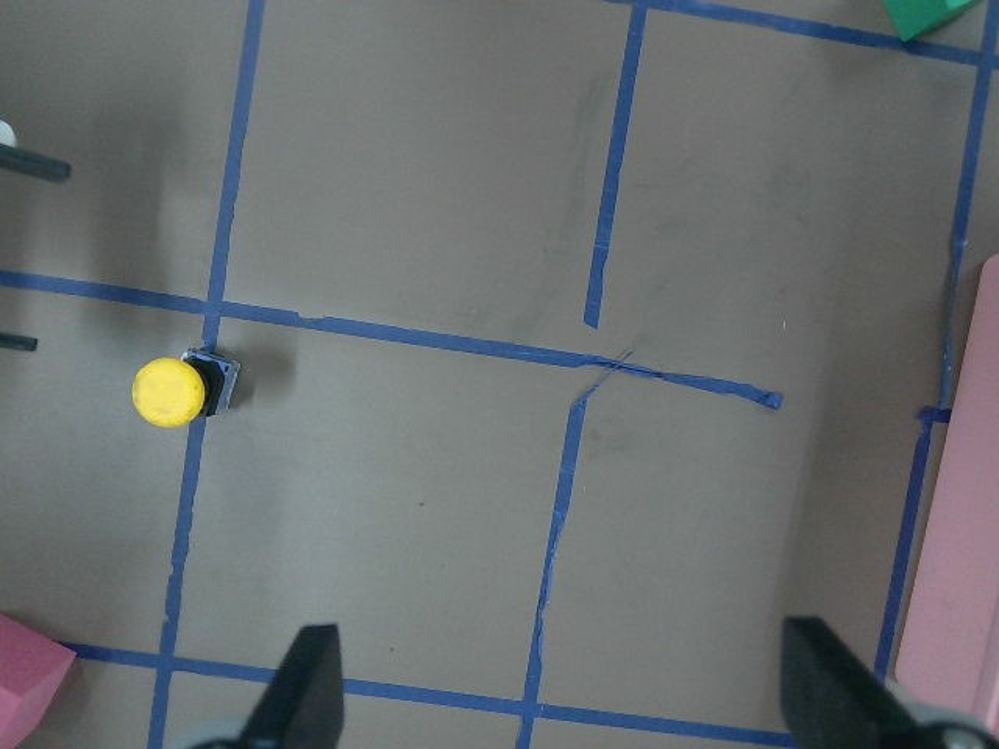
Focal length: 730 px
**Question:** Tell me the sideways distance I'd have to cover to line up with the pink cube seen at (x=36, y=662). Measure in cm.
**Answer:** 30.3 centimetres to the left.

**Question:** Would the pink cube seen at (x=36, y=662) remain out ahead of the end effector after it moves 13 centimetres forward? (yes/no)
**Answer:** Yes.

**Question:** As viewed from the wrist camera, by how much is the pink cube seen at (x=36, y=662) above or below the gripper's line? Measure in cm.
**Answer:** 14.9 centimetres down.

